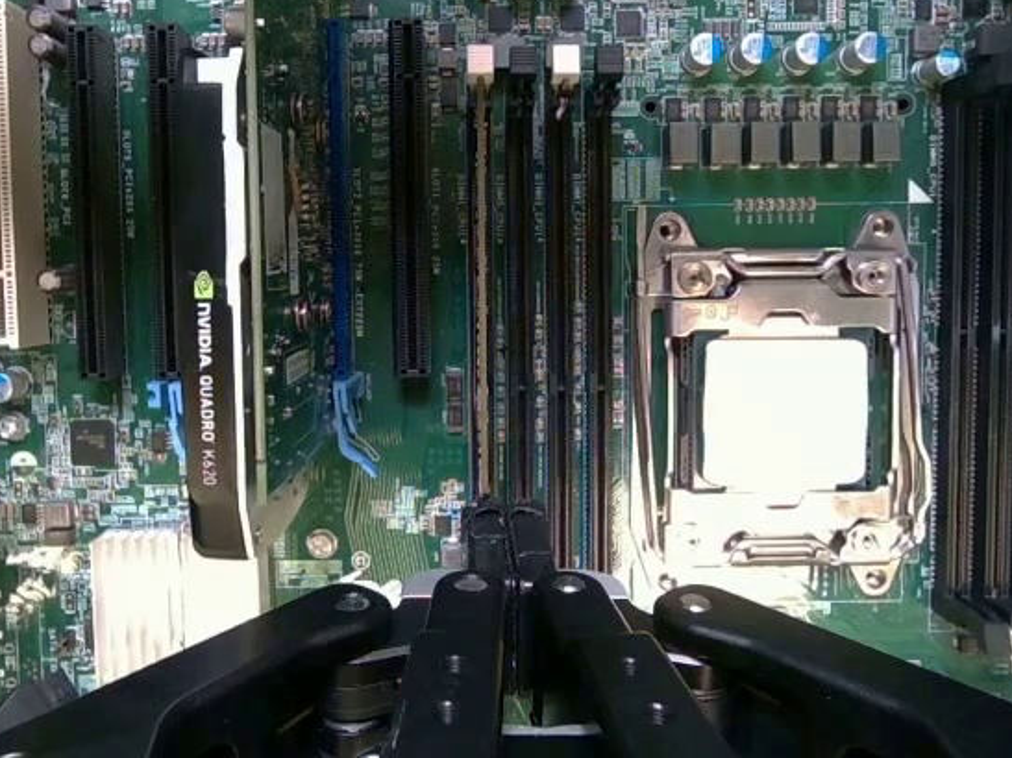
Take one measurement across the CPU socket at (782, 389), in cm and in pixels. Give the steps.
True span ~ 8.4 cm
Edge pixels: (781, 251), (784, 567)
Span in pixels = sqrt((784 - 781)**2 + (567 - 251)**2) = 316 px
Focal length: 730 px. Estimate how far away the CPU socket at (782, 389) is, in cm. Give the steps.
Depth = focal length * true span / span in pixels = 730 * 8.4 / 316 = 19.4 cm
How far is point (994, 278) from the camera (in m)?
0.19
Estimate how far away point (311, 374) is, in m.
0.16
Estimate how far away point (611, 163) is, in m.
0.19
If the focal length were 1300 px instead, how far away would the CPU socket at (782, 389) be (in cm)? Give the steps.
Depth = focal length * true span / span in pixels = 1300 * 8.4 / 316 = 34.6 cm
